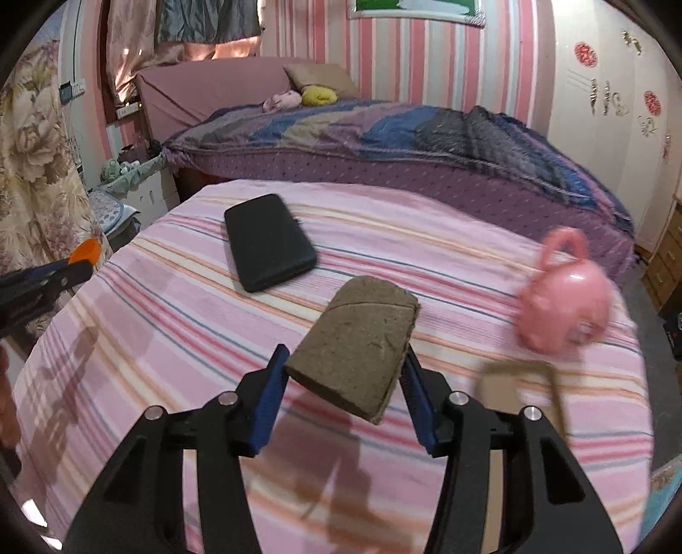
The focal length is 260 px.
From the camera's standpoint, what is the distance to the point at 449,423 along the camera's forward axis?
66 mm

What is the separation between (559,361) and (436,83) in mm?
2653

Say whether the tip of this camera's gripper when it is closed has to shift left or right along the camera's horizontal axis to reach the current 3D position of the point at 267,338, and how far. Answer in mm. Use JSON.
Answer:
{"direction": "left", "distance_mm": 58}

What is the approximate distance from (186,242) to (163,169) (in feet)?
3.821

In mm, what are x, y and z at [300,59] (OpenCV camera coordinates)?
(-408, -2194, 1909)

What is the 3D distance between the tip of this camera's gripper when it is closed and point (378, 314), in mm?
37

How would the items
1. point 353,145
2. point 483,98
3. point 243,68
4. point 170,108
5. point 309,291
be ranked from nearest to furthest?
point 309,291, point 353,145, point 170,108, point 243,68, point 483,98

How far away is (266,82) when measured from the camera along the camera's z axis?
162.4 cm

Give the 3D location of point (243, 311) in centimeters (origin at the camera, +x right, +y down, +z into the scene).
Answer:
(-8.4, 2.8, 21.4)

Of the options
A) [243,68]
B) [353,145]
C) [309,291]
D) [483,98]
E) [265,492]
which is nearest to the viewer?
[265,492]

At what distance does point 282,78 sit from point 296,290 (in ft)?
7.815

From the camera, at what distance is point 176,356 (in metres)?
0.177

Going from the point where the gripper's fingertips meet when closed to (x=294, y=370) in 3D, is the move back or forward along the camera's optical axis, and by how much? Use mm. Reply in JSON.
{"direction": "back", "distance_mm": 30}

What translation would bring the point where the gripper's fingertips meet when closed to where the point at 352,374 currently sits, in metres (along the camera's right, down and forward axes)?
(0.003, -0.002, -0.039)

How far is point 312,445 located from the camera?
5.30 inches

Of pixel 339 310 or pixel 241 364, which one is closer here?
pixel 339 310

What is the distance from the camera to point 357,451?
0.131m

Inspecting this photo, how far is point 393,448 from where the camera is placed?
131 millimetres

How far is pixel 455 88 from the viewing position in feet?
5.893

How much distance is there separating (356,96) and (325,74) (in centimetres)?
38.5

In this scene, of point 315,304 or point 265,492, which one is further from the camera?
point 315,304

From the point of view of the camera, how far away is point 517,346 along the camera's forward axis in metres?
0.177

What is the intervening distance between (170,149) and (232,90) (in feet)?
2.519

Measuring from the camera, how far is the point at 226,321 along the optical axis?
20.6 centimetres

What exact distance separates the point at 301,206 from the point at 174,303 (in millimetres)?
192

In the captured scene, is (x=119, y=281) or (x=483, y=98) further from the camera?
(x=483, y=98)

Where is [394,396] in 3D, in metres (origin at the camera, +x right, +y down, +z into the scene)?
(0.035, 0.076, 0.157)
